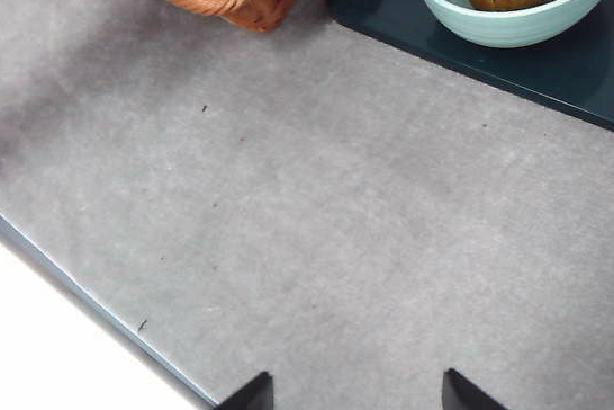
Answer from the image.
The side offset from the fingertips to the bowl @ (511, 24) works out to 8 cm right.
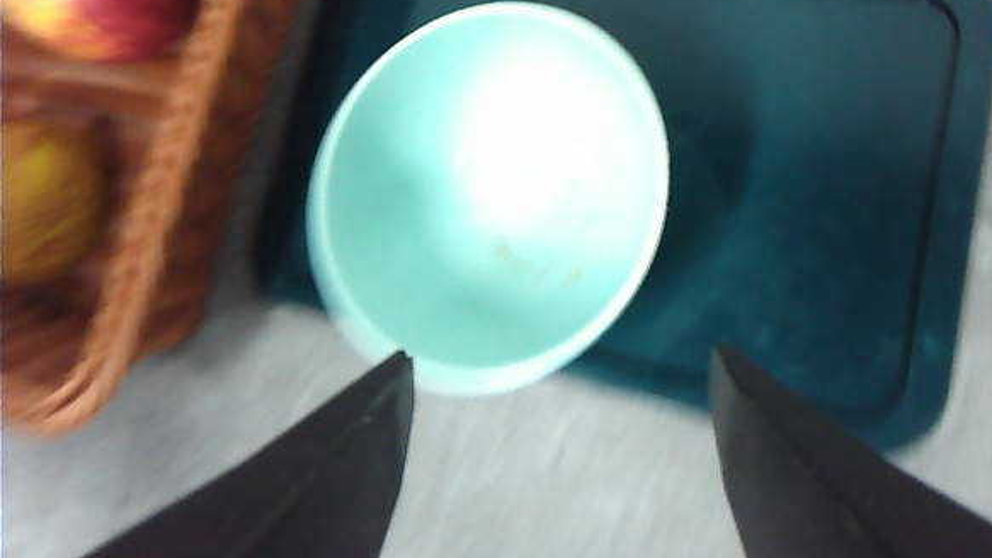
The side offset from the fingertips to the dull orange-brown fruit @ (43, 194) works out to 21 cm left.
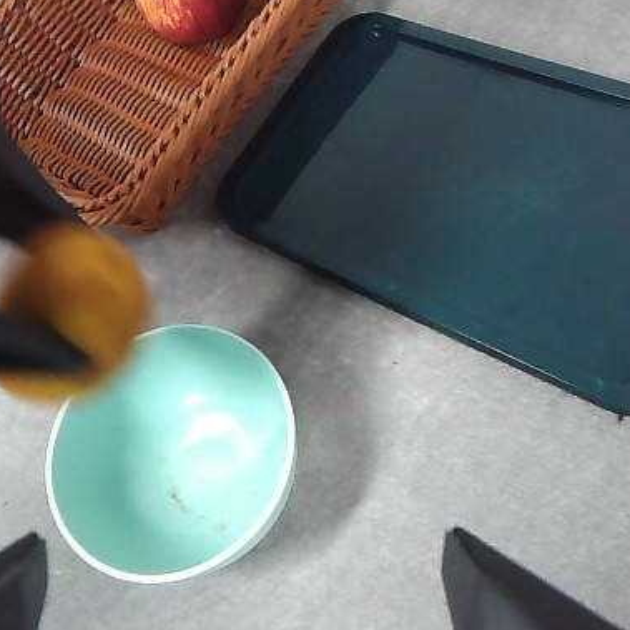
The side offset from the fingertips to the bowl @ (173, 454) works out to 4 cm left.
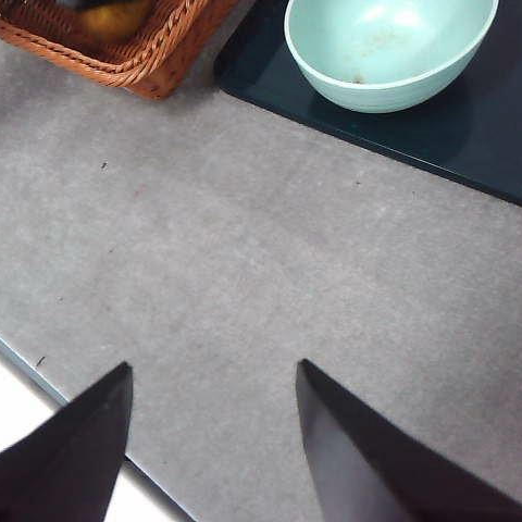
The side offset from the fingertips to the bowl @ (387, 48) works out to 12 cm right.
